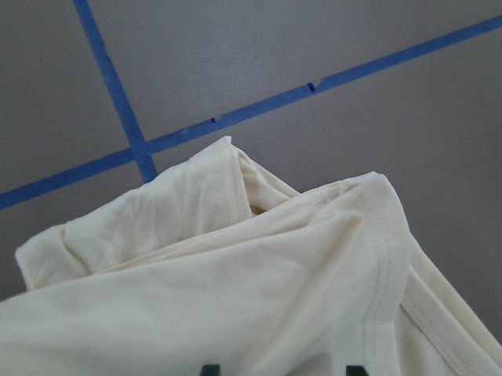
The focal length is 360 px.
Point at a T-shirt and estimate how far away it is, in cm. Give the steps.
Pixel: (218, 265)
Edge pixels: (16, 256), (426, 256)
Span in the image = 426 - 16 = 410 px
Physical span ~ 22.4 cm
Depth = focal length * physical span / span in the image = 360 * 22.4 / 410 = 19.7 cm
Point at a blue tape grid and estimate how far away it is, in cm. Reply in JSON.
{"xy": [140, 148], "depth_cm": 23.8}
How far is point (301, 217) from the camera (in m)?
0.206
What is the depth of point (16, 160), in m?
0.231
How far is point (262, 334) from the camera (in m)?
0.181
